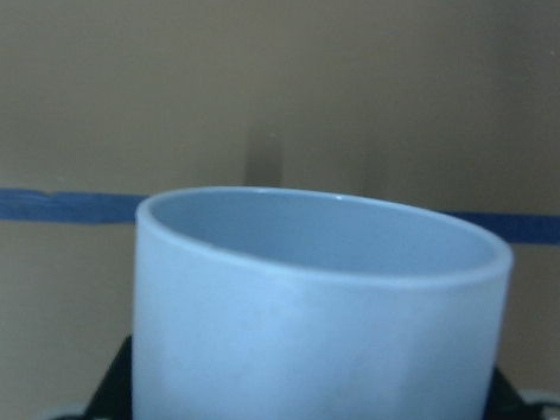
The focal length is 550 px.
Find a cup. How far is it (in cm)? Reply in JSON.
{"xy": [298, 311], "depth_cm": 9.4}
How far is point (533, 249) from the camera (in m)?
0.19
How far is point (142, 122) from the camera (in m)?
0.18
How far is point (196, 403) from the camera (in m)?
0.10
